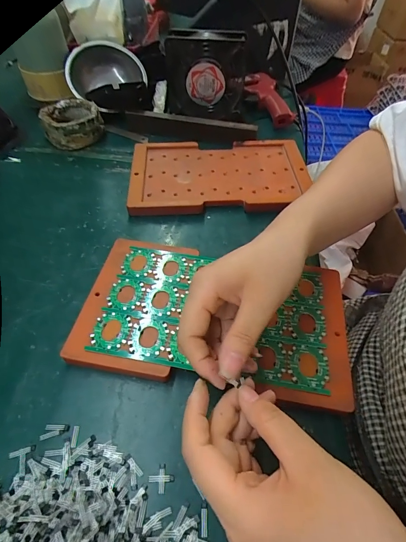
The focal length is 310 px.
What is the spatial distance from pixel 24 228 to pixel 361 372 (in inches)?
15.72

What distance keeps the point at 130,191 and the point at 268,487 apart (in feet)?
1.087

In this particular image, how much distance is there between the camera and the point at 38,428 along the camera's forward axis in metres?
0.237

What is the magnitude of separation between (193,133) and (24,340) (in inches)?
14.44

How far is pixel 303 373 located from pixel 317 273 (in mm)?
108

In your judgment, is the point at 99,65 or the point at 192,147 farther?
the point at 99,65

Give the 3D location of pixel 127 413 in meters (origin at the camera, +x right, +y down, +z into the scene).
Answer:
(-0.060, 0.114, 0.246)

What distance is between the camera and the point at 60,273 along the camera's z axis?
32.7 cm

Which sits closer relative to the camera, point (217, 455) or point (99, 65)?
point (217, 455)

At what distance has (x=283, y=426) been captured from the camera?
0.171m

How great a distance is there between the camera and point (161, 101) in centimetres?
53.6

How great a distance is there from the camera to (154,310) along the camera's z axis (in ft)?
0.936

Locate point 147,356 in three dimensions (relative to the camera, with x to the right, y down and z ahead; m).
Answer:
(-0.047, 0.072, 0.259)

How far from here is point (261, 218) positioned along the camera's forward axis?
38.6 cm

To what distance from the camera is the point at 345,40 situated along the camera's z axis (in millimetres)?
1182

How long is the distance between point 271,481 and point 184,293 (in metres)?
0.174

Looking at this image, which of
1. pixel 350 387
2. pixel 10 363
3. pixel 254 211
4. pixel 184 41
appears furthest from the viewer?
pixel 184 41

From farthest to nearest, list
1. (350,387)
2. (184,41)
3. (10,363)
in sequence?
1. (184,41)
2. (10,363)
3. (350,387)

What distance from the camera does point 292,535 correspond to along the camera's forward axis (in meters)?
0.138

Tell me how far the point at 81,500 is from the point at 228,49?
0.540 meters

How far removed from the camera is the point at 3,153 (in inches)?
17.82

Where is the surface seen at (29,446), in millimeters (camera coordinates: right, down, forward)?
(-129, 130, 230)

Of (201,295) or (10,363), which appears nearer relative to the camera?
(201,295)
